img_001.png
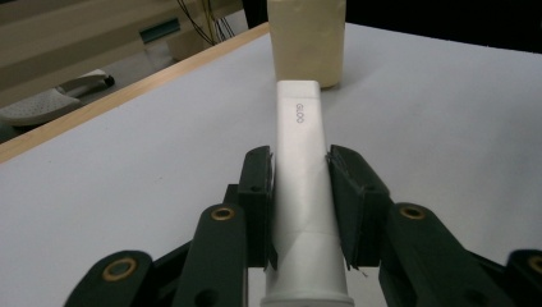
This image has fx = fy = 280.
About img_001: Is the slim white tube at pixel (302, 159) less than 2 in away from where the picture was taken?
No
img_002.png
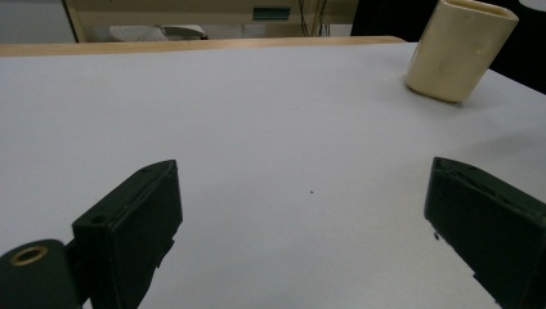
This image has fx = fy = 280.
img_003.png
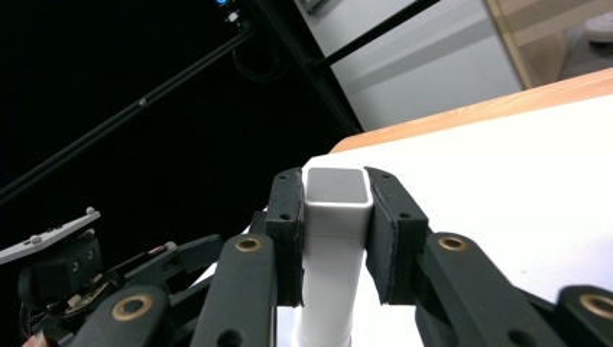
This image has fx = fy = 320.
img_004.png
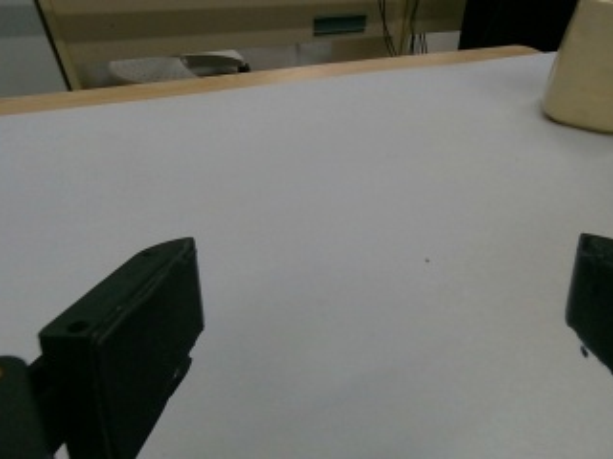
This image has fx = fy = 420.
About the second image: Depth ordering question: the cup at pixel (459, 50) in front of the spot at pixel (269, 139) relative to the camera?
No
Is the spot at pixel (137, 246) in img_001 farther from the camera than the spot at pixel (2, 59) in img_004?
No
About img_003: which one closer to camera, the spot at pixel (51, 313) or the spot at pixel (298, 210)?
spot at pixel (298, 210)
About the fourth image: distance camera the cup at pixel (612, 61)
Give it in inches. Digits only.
13.2
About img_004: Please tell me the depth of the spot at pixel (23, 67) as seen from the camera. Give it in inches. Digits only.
48.3
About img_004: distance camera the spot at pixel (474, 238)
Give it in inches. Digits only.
10.3
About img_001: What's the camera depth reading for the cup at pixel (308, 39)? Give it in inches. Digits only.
11.8
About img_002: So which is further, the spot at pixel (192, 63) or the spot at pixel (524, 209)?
spot at pixel (192, 63)
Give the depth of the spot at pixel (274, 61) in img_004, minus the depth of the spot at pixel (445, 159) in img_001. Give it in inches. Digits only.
77.1
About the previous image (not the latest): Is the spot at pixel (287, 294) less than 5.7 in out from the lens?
Yes
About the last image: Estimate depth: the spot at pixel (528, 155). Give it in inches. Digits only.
13.5
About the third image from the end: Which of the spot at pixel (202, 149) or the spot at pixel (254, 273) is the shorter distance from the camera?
spot at pixel (254, 273)
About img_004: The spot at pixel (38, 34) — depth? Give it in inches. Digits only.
47.2
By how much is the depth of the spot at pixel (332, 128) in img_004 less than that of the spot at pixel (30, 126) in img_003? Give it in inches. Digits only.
26.3
